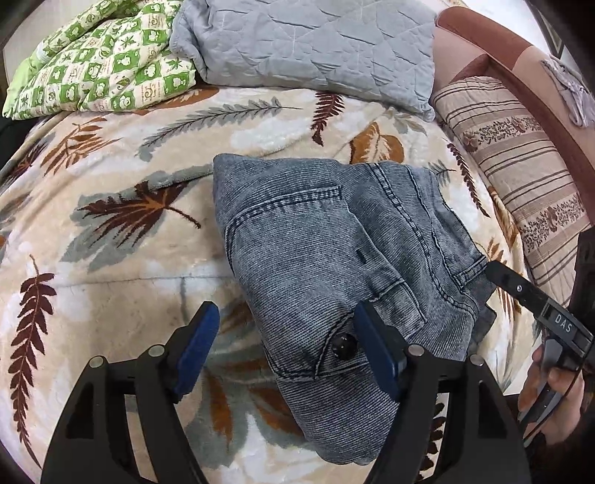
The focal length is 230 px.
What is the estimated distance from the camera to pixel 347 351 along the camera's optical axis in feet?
0.362

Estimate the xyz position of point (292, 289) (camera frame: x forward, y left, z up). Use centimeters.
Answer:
(12.9, -0.3, -2.6)

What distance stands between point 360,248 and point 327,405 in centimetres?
9.9

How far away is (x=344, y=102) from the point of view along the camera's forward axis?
380 millimetres

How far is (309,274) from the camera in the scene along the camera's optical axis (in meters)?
0.135

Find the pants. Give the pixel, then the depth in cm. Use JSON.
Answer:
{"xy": [335, 253], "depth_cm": 14.4}

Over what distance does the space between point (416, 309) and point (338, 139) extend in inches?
10.11

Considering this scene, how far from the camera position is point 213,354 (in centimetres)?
14.0

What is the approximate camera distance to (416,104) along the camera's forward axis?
16.24 inches

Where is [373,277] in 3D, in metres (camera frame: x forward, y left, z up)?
(0.137, -0.056, -0.022)

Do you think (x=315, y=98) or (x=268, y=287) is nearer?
(x=268, y=287)

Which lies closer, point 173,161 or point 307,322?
point 307,322

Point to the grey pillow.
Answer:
(305, 45)

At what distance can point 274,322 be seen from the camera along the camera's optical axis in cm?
12.2

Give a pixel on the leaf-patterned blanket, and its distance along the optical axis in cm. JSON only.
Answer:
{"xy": [112, 231], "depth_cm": 16.6}

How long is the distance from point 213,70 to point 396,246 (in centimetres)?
37.7

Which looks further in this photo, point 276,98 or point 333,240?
point 276,98

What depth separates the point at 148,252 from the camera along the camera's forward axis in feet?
0.541

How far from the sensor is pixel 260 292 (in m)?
0.129

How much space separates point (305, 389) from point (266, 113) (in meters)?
0.341
